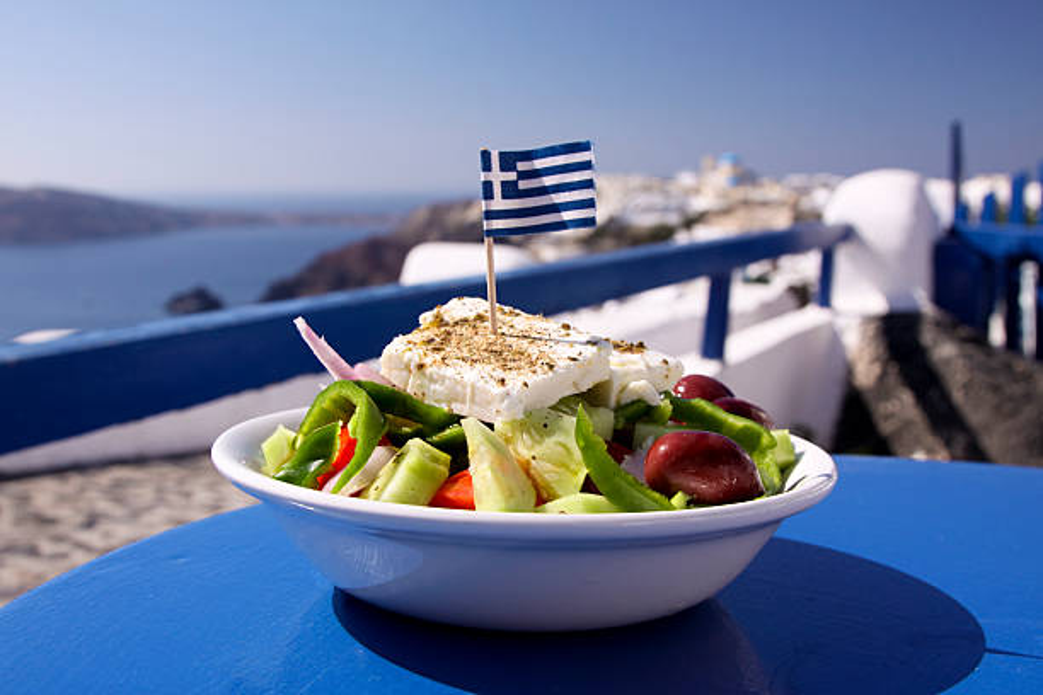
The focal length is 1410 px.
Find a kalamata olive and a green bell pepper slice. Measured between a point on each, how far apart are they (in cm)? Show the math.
Kalamata olive: pixel (703, 467), depth ~ 36.4 cm
Green bell pepper slice: pixel (357, 423), depth ~ 37.7 cm
Gap in the image plane ~ 9.1 cm
Depth gap = 37.7 - 36.4 = 1.3 cm
Total distance = sqrt(gap in the image plane**2 + depth gap**2) = sqrt(9.1**2 + 1.3**2) = 9.2 cm
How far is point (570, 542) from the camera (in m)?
0.335
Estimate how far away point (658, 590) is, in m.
0.359
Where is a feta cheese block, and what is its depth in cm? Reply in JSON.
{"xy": [493, 360], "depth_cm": 39.5}
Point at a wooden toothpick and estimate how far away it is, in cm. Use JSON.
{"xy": [491, 285], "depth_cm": 42.9}
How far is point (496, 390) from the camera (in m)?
0.374
